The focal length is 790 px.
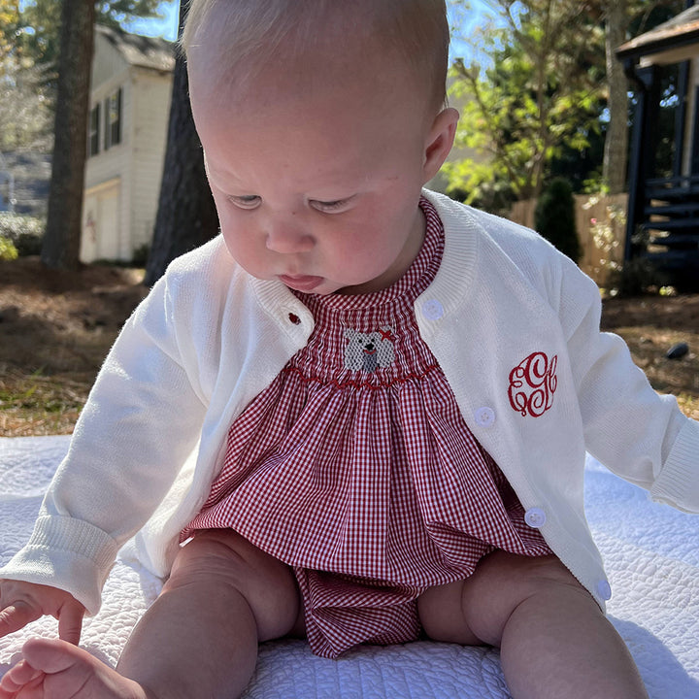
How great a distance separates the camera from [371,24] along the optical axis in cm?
100

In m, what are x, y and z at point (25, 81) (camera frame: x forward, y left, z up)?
(15.41, 6.31, 5.23)

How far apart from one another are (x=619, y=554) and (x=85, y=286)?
18.8 ft

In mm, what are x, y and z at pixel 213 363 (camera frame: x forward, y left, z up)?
(1283, 222, -23)

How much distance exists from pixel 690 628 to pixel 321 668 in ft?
2.07

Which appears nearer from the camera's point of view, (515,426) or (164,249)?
(515,426)

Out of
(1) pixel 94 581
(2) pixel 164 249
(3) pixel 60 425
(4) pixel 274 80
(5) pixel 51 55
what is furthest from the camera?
(5) pixel 51 55

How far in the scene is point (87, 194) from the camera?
17.3 meters

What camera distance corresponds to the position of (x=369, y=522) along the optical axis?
3.87 feet

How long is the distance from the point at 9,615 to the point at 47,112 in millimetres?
18180

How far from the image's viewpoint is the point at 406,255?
1.30 metres

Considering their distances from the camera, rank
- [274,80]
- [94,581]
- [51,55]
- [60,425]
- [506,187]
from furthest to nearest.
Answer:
[51,55], [506,187], [60,425], [94,581], [274,80]

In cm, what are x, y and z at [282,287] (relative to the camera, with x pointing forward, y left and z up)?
(128, 11, 10)

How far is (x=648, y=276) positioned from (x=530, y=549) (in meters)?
6.60

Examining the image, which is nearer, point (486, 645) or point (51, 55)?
point (486, 645)

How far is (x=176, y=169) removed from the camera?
4.70 meters

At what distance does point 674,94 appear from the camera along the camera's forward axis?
16.3 meters

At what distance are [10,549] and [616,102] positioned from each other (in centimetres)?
1171

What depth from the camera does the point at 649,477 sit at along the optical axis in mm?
1374

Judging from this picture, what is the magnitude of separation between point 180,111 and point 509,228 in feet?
11.2

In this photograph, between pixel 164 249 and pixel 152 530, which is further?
pixel 164 249

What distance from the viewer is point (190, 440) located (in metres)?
1.34

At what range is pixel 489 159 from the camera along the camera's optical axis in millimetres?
14336
